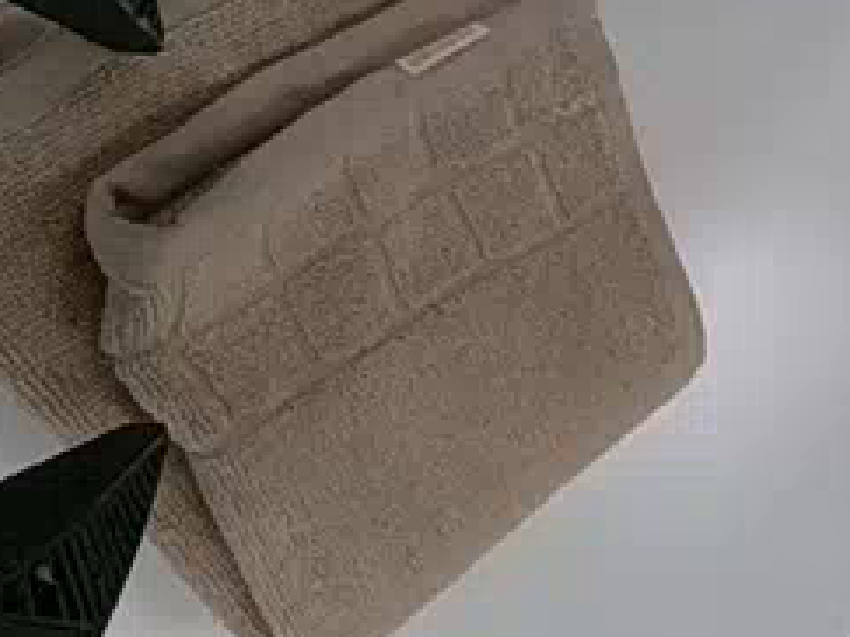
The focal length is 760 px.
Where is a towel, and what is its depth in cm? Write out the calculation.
Pixel: (404, 323)
Opposite edges: (179, 441), (640, 168)
Size in pixels = sqrt((640 - 179)^2 + (441 - 168)^2) = 536 px
True size ≈ 16.3 cm
Distance = focal length * true size / size in pixels = 760 * 16.3 / 536 = 23.1 cm
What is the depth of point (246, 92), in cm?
19.7
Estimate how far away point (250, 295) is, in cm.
20.1
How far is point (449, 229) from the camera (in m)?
0.229
